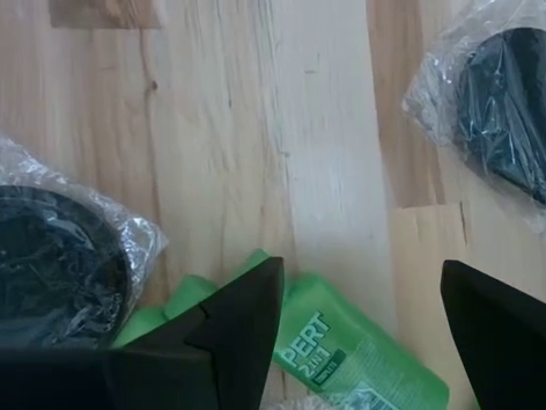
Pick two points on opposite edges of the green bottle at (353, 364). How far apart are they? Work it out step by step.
Actual size ≈ 3.1 cm
Edge pixels: (332, 393), (381, 328)
Size in the image = √((381 − 332)² + (393 − 328)²) = 81 px
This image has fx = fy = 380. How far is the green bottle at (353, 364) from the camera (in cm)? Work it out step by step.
Depth = focal length × actual size ÷ size in the image = 380 × 3.1 ÷ 81 = 14.5 cm
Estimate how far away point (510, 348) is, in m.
0.07
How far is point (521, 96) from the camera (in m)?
0.18
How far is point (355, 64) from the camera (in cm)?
17.5
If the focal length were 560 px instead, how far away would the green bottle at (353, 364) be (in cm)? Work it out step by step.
Depth = focal length × actual size ÷ size in the image = 560 × 3.1 ÷ 81 = 21.4 cm
